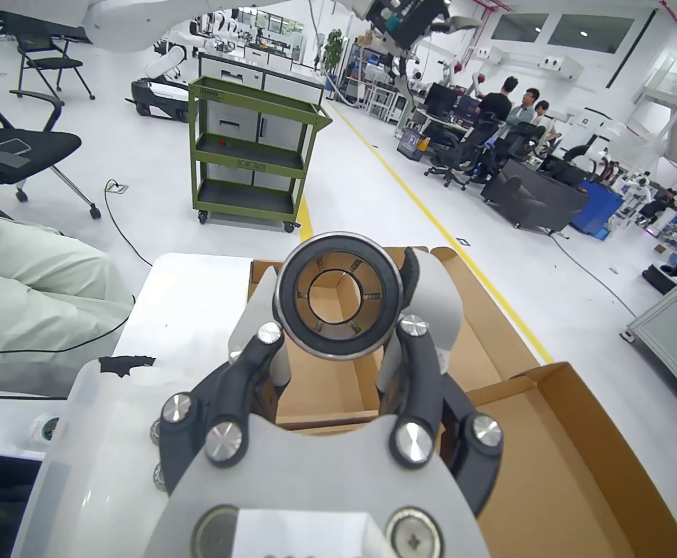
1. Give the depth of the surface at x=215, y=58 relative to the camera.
1.35 m
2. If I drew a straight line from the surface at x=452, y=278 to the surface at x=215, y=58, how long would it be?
1.71 m
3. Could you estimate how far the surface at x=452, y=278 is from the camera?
0.55 m
